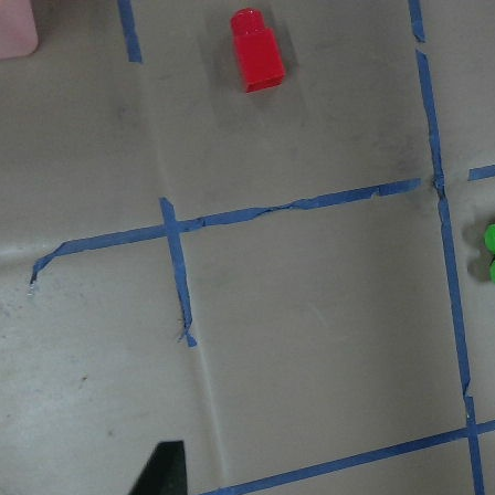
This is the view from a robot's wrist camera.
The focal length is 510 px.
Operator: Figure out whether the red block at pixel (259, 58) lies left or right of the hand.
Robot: Left
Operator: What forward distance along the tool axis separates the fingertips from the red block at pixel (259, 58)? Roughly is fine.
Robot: 26 centimetres
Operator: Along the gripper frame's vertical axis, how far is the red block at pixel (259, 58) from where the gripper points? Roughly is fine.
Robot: Up: 19 centimetres
